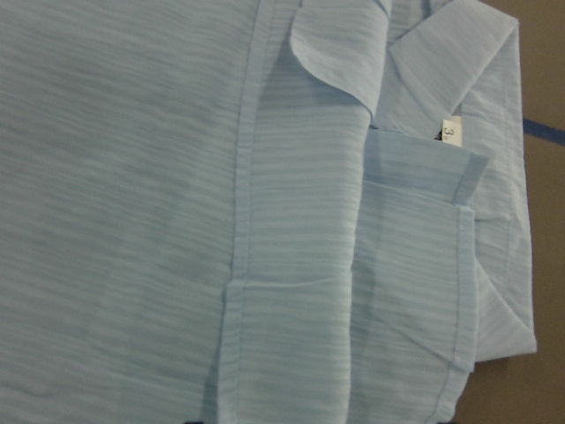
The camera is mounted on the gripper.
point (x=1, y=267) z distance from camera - 17.1 cm
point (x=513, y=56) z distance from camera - 25.6 cm
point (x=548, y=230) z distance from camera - 22.7 cm
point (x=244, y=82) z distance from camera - 21.5 cm
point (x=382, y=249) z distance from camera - 20.2 cm
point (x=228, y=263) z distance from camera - 18.9 cm
